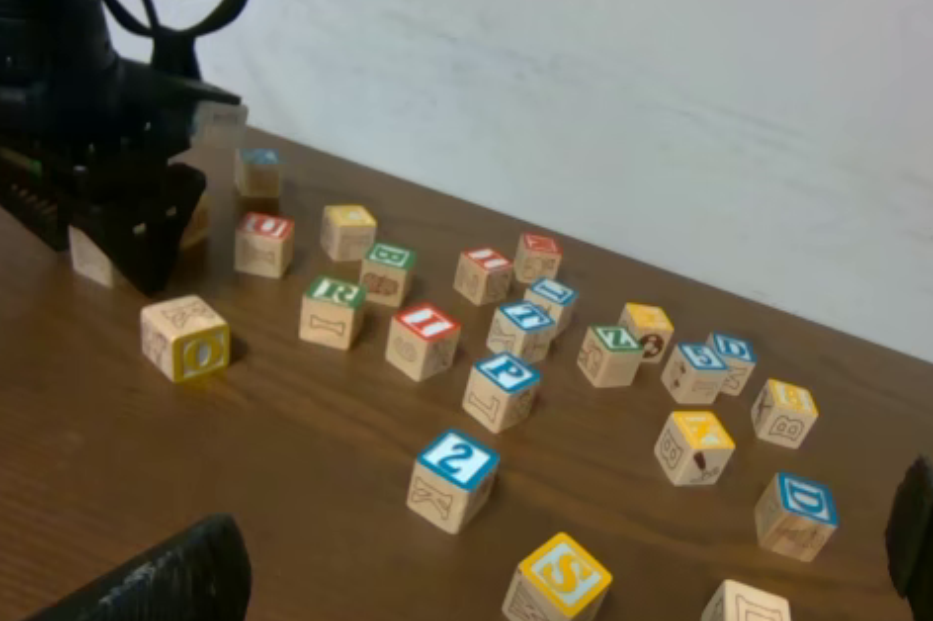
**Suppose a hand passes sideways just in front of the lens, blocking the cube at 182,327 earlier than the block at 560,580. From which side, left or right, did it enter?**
left

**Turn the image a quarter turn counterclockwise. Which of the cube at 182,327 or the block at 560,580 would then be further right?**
the block

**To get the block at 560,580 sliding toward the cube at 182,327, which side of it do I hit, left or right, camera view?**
right

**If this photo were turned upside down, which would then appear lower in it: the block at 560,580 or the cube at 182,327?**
the cube

